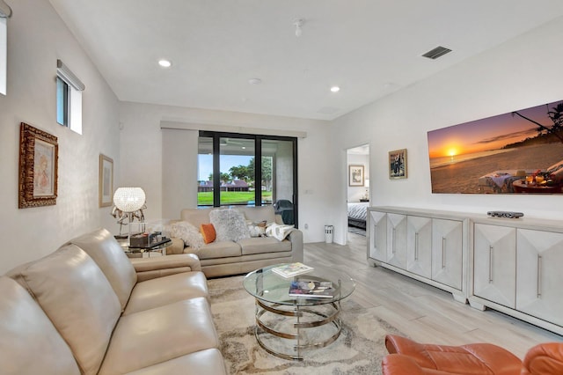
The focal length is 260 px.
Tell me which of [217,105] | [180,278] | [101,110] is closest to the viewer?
[180,278]

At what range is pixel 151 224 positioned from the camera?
13.8 feet

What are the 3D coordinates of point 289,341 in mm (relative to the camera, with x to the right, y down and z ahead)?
(66, 1219, 2076)

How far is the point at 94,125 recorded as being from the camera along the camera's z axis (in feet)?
10.2

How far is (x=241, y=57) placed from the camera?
2996 millimetres

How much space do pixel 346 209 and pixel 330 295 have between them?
366 cm

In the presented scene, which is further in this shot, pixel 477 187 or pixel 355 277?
pixel 355 277

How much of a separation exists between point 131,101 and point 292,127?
3012 millimetres

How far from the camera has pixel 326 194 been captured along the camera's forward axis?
230 inches

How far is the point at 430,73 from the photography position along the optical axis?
3.42 metres

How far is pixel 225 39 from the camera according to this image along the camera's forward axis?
2.62 metres

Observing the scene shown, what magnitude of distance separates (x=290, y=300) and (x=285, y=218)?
3.73 m

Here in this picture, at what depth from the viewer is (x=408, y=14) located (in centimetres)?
225

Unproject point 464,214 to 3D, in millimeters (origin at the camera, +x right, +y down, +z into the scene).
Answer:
(2010, 294, 2865)

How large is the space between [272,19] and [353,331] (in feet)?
9.09

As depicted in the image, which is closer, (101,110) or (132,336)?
(132,336)

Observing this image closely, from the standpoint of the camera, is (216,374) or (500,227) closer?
(216,374)

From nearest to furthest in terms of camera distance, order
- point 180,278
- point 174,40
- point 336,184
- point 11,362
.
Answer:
point 11,362, point 180,278, point 174,40, point 336,184

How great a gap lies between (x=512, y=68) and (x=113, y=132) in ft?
16.8

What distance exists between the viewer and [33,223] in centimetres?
183

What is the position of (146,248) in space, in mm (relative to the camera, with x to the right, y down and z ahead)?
(-1376, 623, 2664)

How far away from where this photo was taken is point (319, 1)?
82.7 inches

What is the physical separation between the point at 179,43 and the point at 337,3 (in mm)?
1613
